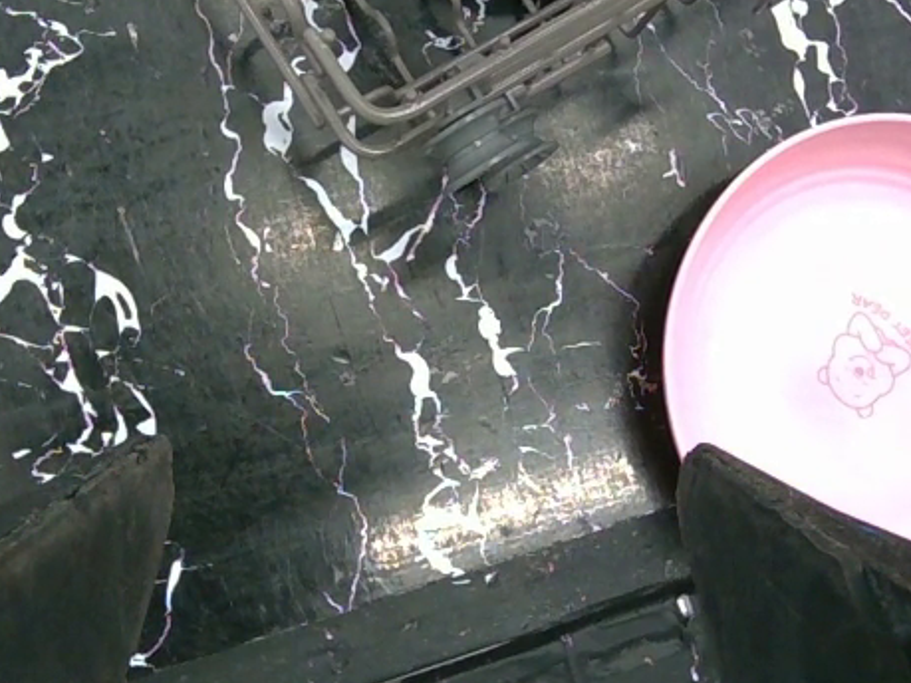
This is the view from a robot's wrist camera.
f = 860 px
<question>How far must you still advance to be level with the pink plate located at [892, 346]?
a) 216 mm
b) 150 mm
c) 104 mm
d) 72 mm</question>
<answer>b)</answer>
<question>lateral offset of the pink plate from the gripper fingers?
a) right 193 mm
b) left 193 mm</question>
<answer>a)</answer>
